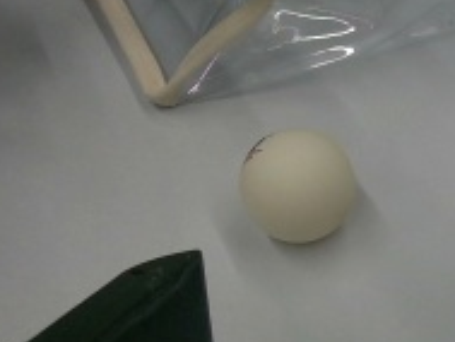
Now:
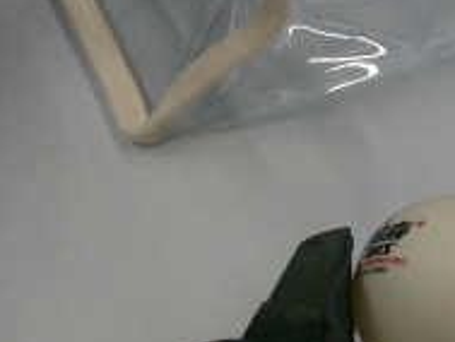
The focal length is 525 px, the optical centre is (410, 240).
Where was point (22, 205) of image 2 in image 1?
[69, 150]
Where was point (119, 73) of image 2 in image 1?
[144, 55]
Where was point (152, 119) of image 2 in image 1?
[169, 84]
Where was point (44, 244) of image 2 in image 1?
[86, 176]
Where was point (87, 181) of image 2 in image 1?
[119, 133]
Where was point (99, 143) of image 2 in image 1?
[129, 107]
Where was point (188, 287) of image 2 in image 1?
[198, 205]
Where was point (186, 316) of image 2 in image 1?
[196, 225]
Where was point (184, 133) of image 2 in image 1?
[195, 99]
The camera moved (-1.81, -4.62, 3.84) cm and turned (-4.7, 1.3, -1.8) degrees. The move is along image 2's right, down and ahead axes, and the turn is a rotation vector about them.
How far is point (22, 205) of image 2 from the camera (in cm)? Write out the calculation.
In image 1: (69, 150)
Lens distortion: small
Corrected for the turn = (69, 150) rotated by (4.7, -1.3, 1.8) degrees = (49, 92)
Shift in y = 92 - 205 = -113 px
Pixels from centre = 92 - 240 = -148 px
Depth = (focal length * move down - pixels from centre * move ahead) / shift = (525 * (-4.62) - (-148) * 3.84) / (-113) = (-2425.5 - (-568.32)) / (-113) = -1857.18 / (-113) = 16.4 cm
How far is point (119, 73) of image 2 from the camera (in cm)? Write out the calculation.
In image 1: (144, 55)
Lens distortion: small
Corrected for the turn = (144, 55) rotated by (4.7, -1.3, 1.8) degrees = (126, -7)
Shift in y = -7 - 73 = -80 px
Pixels from centre = -7 - 240 = -247 px
Depth = (focal length * move down - pixels from centre * move ahead) / shift = (525 * (-4.62) - (-247) * 3.84) / (-80) = (-2425.5 - (-948.48)) / (-80) = -1477.02 / (-80) = 18.5 cm
